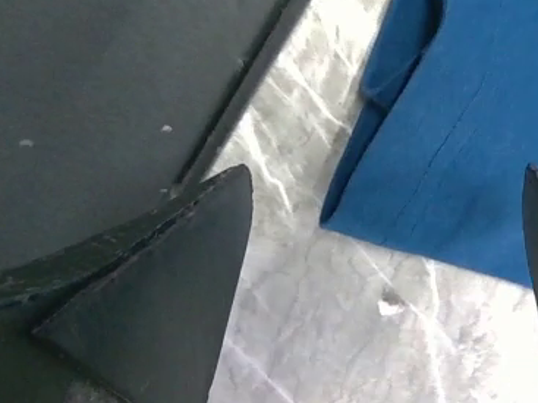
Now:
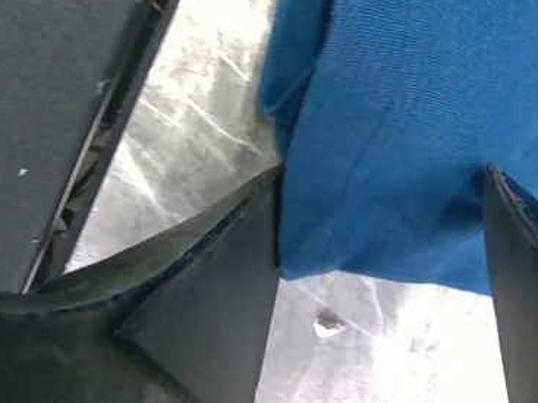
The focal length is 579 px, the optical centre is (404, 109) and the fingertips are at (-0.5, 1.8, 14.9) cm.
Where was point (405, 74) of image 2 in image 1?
[486, 74]
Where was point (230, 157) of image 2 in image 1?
[330, 136]
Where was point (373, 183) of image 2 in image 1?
[449, 171]
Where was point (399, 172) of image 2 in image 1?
[474, 162]
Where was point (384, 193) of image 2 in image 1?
[457, 180]
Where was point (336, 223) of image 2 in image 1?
[411, 205]
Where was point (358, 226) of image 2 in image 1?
[430, 210]
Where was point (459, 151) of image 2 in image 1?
[526, 148]
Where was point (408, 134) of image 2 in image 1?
[485, 128]
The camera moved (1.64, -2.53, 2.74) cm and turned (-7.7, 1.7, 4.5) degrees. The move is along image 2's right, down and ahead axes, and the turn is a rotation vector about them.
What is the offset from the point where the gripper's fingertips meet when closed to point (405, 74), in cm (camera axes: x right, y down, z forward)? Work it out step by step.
Same point in image 1: (486, 74)
Lens distortion: small
With the camera's turn undone = (486, 74) rotated by (7.7, -1.7, -4.5) degrees = (464, -11)
Parallax in y = -11 - 74 = -85 px
Pixels from centre = -11 - 109 = -120 px
Depth = (focal length * move down - pixels from centre * move ahead) / parallax = (579 * (-2.53) - (-120) * 2.74) / (-85) = (-1464.87 - (-328.8)) / (-85) = -1136.07 / (-85) = 13.4 cm
Right of the camera = (x - centre x) * depth / focal length = (405 - 404) * 13.4 / 579 = 0.0 cm
Down from the camera = (y - centre y) * depth / focal length = (74 - 109) * 13.4 / 579 = -0.8 cm
Offset = (right, down, depth) - fingertips = (0.0, -0.8, 13.4) - (-0.5, 1.8, 14.9) = (0.5, -2.6, -1.5) cm
Between the fingers? no
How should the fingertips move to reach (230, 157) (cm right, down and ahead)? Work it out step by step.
Same point in image 1: (330, 136)
Lens distortion: small
With the camera's turn undone = (330, 136) rotated by (7.7, -1.7, -4.5) degrees = (312, 65)
Parallax in y = 65 - 157 = -92 px
Pixels from centre = 65 - 109 = -44 px
Depth = (focal length * move down - pixels from centre * move ahead) / parallax = (579 * (-2.53) - (-44) * 2.74) / (-92) = (-1464.87 - (-120.56)) / (-92) = -1344.31 / (-92) = 14.6 cm
Right of the camera = (x - centre x) * depth / focal length = (230 - 404) * 14.6 / 579 = -4.4 cm
Down from the camera = (y - centre y) * depth / focal length = (157 - 109) * 14.6 / 579 = 1.2 cm
Offset = (right, down, depth) - fingertips = (-4.4, 1.2, 14.6) - (-0.5, 1.8, 14.9) = (-3.9, -0.6, -0.3) cm
Between the fingers? maybe
